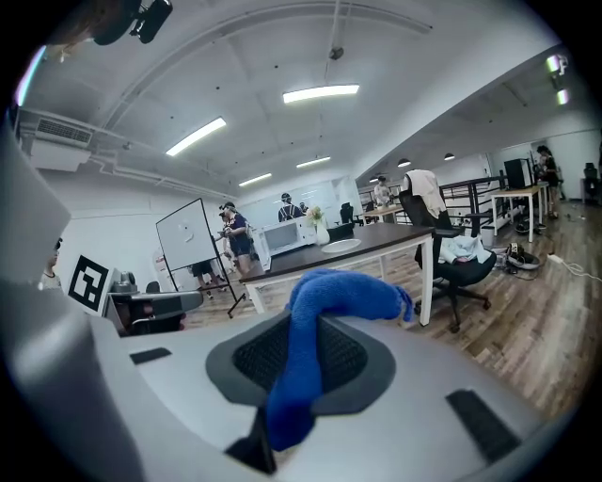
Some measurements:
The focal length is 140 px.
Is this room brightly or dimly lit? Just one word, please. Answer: Brightly
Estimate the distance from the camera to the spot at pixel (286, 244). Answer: ~49.0 inches
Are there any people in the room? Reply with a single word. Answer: Yes
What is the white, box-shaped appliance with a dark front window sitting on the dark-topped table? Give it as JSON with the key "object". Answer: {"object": "microwave"}
